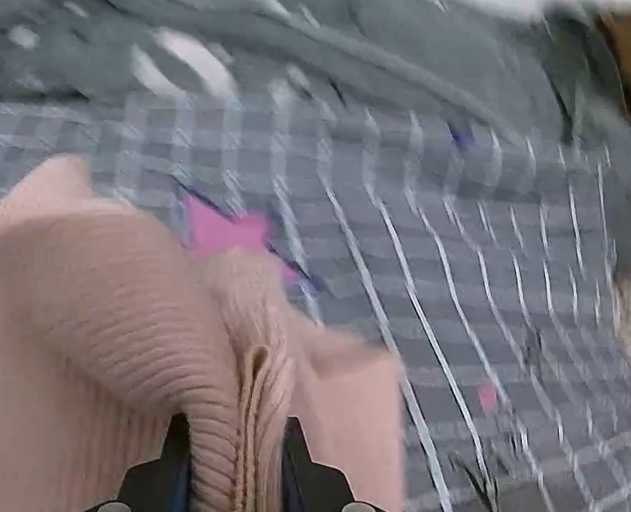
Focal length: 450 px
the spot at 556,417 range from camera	269 mm
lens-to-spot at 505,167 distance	416 mm
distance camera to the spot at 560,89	480 mm
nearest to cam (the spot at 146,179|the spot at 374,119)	the spot at 146,179
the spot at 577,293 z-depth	407 mm
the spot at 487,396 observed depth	265 mm
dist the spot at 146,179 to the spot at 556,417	349 mm
